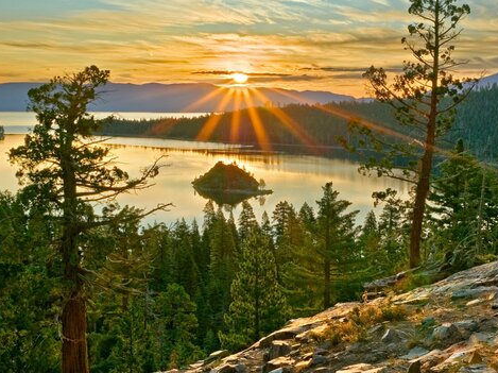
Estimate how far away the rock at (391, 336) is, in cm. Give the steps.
Edge pixels: (381, 337), (399, 337)
True size ≈ 34.0 cm
Size in pixels = 399 − 381 = 18 px
Focal length ≈ 510 px
Distance from the camera = focal length × true size / size in pixels = 510 × 34.0 / 18 = 963.3 cm
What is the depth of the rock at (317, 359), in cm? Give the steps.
Edge pixels: (310, 360), (328, 360)
True size ≈ 32.2 cm
Size in pixels = 328 − 310 = 18 px
Distance from the camera = focal length × true size / size in pixels = 510 × 32.2 / 18 = 912.3 cm
